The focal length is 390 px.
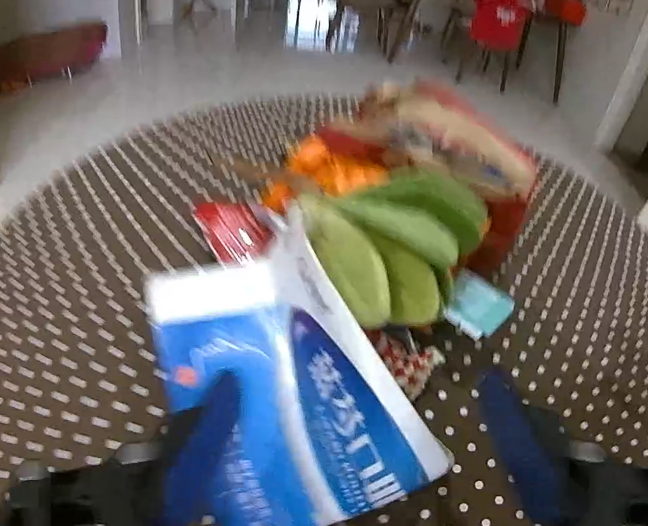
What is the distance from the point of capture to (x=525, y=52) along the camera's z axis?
308.1cm

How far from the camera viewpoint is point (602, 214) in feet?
0.83

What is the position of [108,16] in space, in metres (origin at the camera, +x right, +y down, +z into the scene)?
(-1.687, -1.874, 2.220)

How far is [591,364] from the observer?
0.16 metres

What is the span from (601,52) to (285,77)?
2.35 m

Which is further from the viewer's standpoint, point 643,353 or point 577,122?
point 577,122

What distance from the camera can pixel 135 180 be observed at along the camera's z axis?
0.707 ft

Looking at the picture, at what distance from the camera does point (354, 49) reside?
2807mm

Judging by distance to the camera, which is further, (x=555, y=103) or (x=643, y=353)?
(x=555, y=103)

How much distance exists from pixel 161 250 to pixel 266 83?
223.4 centimetres

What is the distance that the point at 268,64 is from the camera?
2.37m

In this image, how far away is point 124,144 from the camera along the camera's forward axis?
0.24 m

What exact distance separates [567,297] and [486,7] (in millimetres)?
2767

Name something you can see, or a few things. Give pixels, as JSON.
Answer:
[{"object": "round table", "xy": [38, 355]}, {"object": "crumpled red-and-tan paper bag", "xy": [457, 139]}, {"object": "blue-and-white carton", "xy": [292, 393]}, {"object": "teal packet", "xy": [480, 308]}, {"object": "red packet", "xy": [229, 224]}]

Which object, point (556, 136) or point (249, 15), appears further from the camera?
point (249, 15)

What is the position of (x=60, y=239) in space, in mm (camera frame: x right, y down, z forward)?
(-146, -14, 180)

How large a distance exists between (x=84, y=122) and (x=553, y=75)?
353.2 centimetres

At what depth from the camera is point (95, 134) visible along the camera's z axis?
1.64m
